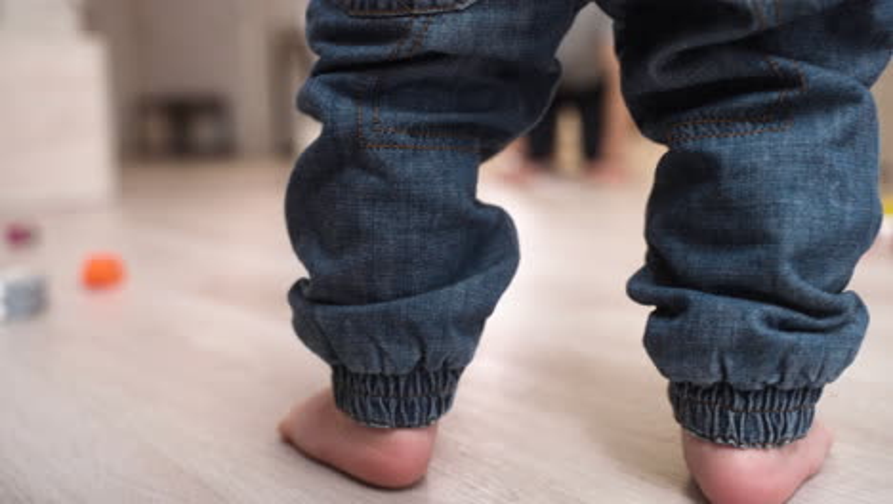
Give me the depth of the elastic jeans cuff at (745,413). Report lengths in cm. Approx. 57 centimetres.
